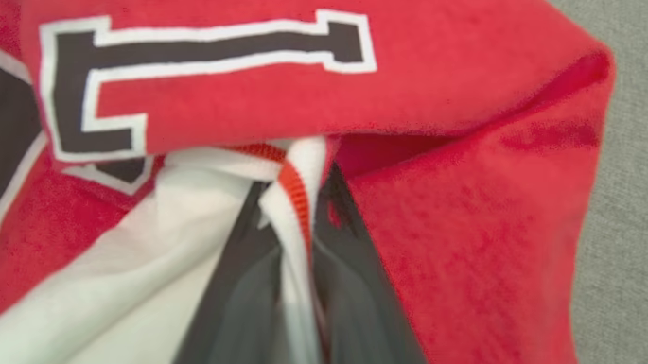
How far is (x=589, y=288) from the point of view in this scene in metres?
0.17

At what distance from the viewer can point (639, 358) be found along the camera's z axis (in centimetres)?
16.6

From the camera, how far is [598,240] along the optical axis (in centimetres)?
18.1

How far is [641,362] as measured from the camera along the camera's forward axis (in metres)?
0.17

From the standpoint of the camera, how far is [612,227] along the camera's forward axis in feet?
0.60
